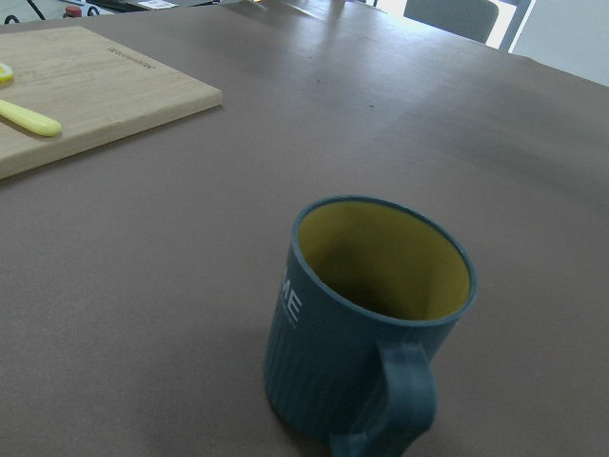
<question>How far does the camera sit from the point at <100, 208>, in centimeters?</question>
<answer>approx. 31.9 centimetres</answer>
<question>What's the distance from my viewpoint to the point at <240, 344>, in centimeters?</question>
<answer>approx. 25.1 centimetres</answer>
<question>distance the point at <546, 179> and the point at <402, 279>
[centimeters]</question>
<answer>approx. 40.7 centimetres</answer>
<question>The point at <73, 68> or the point at <454, 241>, farther from camera?</question>
<answer>the point at <73, 68></answer>
<question>How far does the camera sit from the point at <546, 179>, in centimeters?</question>
<answer>approx. 54.0 centimetres</answer>
